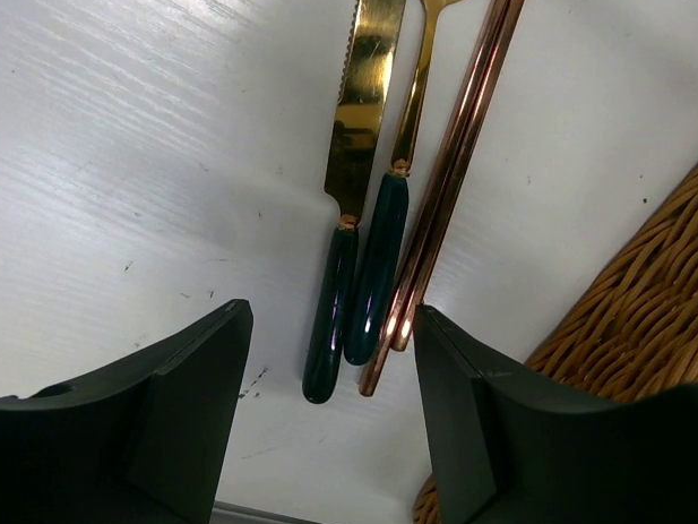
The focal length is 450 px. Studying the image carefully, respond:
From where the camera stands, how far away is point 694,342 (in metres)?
0.146

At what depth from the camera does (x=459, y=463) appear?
0.090m

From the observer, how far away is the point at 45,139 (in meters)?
0.140

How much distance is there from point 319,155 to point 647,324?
0.457ft

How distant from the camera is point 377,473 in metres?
0.233

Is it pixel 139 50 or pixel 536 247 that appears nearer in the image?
pixel 139 50

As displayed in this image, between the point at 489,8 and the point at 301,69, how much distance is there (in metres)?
0.064

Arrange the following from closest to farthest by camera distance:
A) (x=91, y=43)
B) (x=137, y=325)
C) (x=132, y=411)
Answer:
(x=132, y=411) → (x=91, y=43) → (x=137, y=325)

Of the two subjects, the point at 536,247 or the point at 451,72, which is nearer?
the point at 451,72

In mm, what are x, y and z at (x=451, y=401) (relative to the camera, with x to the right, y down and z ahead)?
(22, 30, 96)

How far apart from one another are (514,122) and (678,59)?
0.063m

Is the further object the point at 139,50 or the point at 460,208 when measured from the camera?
the point at 460,208

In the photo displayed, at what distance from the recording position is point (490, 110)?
0.157 meters

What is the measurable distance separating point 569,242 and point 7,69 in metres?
0.209

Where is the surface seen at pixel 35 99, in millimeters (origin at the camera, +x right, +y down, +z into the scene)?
(-97, -50, 135)

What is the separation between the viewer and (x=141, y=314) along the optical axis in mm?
172

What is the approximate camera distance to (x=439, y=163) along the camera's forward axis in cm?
16.2

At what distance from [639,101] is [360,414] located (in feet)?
0.574

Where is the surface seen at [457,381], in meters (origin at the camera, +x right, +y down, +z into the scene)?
(0.022, 0.025, 0.091)

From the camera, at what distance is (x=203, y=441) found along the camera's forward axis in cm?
10.4

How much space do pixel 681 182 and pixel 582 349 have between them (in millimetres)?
80

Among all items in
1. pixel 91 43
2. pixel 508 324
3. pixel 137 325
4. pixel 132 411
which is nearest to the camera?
pixel 132 411

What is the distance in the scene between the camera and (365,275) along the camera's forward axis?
0.561 feet
